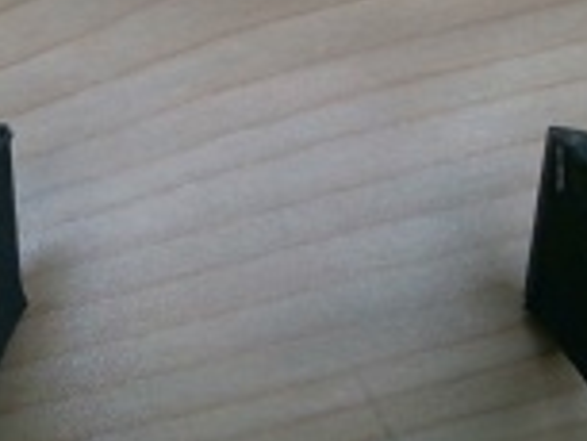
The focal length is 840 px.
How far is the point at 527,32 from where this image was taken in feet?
0.430

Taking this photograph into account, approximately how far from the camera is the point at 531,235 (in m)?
0.106

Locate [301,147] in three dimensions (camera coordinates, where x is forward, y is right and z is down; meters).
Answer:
(0.118, 0.001, -0.010)

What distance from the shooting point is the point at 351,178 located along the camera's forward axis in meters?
0.117

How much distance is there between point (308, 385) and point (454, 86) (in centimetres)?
5.0

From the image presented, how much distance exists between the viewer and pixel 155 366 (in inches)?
4.08

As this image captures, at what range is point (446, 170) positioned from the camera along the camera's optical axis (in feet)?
0.392

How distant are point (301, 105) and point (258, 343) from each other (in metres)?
0.036

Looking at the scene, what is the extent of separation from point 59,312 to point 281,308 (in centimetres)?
2.8

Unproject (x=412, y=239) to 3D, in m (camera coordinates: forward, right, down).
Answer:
(0.114, 0.015, 0.002)

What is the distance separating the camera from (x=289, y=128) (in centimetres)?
11.9

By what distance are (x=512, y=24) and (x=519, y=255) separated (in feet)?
0.126

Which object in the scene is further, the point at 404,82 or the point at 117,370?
the point at 404,82

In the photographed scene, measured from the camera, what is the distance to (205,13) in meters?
0.126

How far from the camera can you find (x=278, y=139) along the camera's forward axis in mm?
118

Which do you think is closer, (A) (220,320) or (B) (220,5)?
(A) (220,320)

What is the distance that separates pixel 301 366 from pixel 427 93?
0.045m

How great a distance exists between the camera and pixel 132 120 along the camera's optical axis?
0.117m

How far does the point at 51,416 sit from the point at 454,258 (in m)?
0.055

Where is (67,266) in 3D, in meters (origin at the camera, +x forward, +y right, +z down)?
(0.107, -0.030, 0.006)
